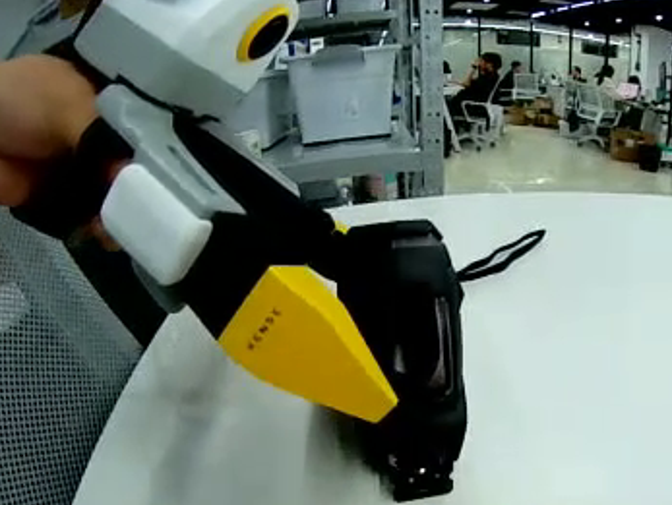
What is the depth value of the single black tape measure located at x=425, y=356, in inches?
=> 5.2 in
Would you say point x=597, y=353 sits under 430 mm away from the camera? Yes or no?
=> Yes
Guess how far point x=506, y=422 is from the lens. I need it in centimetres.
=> 16.1 cm
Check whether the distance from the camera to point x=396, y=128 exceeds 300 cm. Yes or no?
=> No
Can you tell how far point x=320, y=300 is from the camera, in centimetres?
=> 9.9 cm
